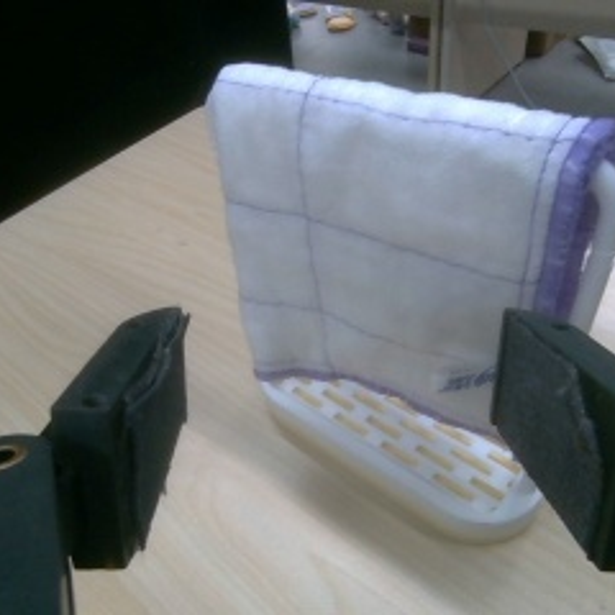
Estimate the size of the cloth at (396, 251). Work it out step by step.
Physical span ≈ 13.2 cm
Opposite edges: (230, 226), (577, 280)
Span in the image = √((577 - 230)² + (280 - 226)²) = 351 px
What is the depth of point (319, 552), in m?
0.274
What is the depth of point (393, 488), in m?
0.277
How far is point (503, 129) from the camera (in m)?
0.154
